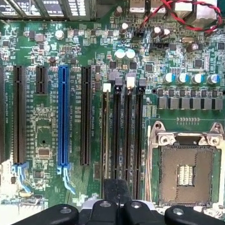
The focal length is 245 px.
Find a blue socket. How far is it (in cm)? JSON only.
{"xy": [63, 117], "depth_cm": 22.3}
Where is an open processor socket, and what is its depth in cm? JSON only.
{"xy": [185, 172], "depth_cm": 23.1}
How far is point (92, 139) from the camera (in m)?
0.229
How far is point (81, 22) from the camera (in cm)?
22.3
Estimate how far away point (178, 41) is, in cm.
22.4
